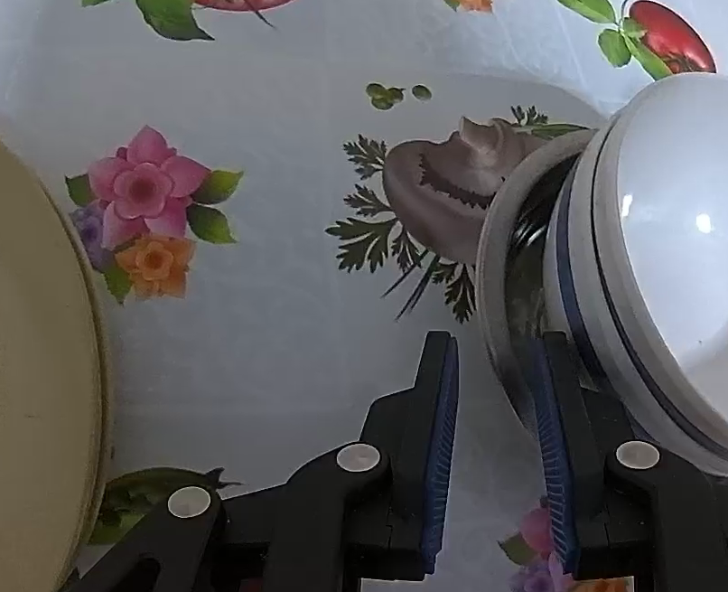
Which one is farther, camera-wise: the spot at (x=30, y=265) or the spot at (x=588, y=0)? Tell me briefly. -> I think the spot at (x=588, y=0).
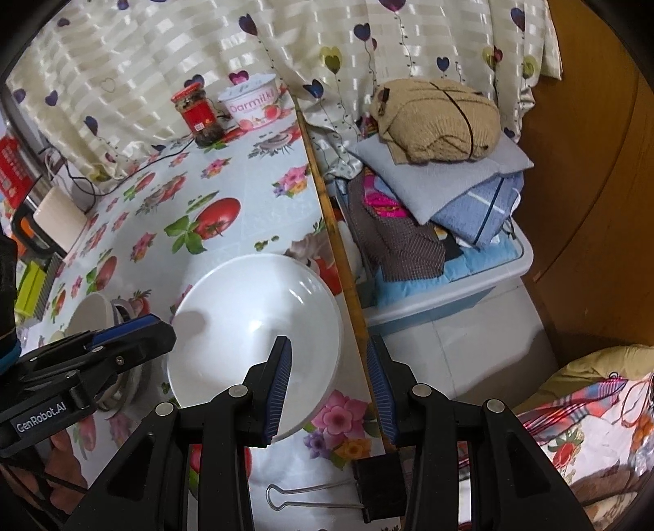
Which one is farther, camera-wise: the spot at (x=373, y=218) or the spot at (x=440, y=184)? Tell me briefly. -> I think the spot at (x=373, y=218).
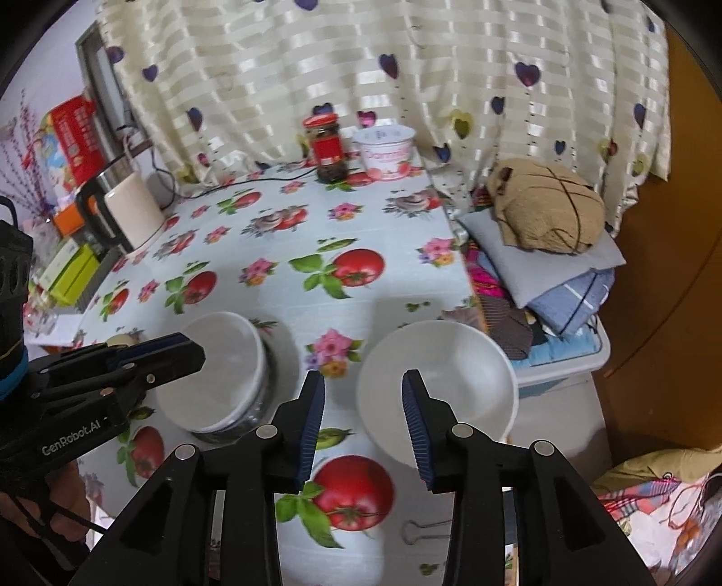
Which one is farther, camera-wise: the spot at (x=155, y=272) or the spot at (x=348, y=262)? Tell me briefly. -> I think the spot at (x=155, y=272).
